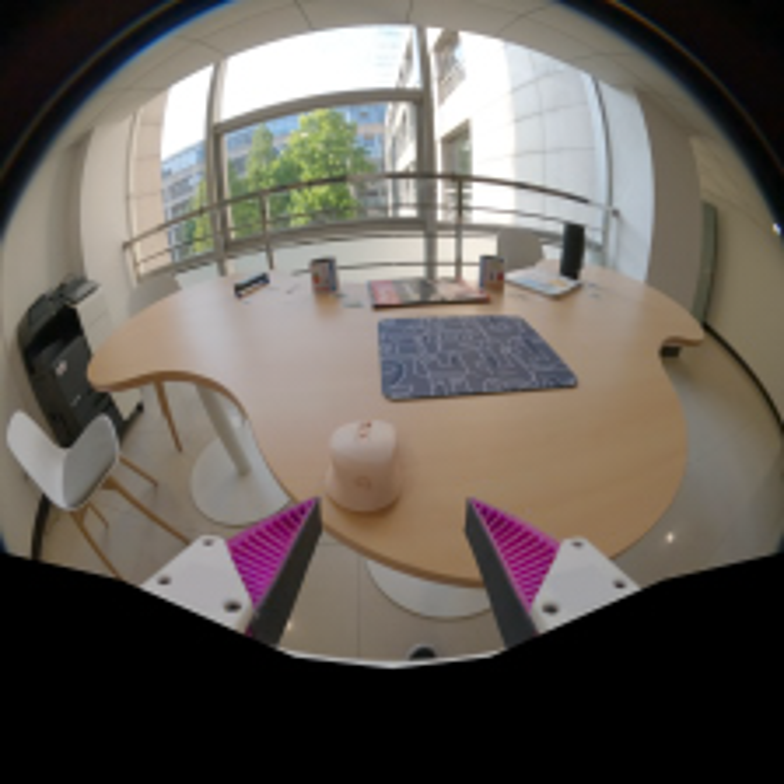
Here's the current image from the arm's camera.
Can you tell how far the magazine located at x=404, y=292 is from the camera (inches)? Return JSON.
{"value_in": 28.1}
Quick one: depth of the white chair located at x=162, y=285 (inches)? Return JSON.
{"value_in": 48.9}
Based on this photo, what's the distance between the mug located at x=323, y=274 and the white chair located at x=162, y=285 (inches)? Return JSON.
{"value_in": 48.7}
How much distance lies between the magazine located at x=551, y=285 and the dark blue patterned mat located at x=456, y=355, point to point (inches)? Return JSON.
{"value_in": 21.7}
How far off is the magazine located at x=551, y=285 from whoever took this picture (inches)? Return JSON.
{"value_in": 31.0}
